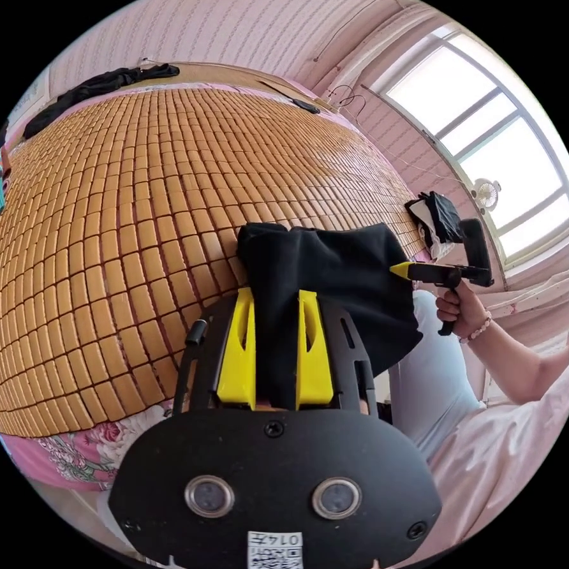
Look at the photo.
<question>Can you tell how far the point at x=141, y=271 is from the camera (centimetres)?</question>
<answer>Close to 17.1 cm.</answer>
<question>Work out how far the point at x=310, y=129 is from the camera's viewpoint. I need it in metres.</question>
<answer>That's 0.558 m.</answer>
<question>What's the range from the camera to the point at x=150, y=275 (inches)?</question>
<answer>Depth: 6.9 in.</answer>
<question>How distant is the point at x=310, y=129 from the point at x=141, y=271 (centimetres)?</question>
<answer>Looks like 76.7 cm.</answer>
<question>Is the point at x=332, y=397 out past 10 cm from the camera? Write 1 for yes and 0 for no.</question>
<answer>0</answer>
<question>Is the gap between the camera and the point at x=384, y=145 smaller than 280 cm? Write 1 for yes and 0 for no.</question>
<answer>1</answer>
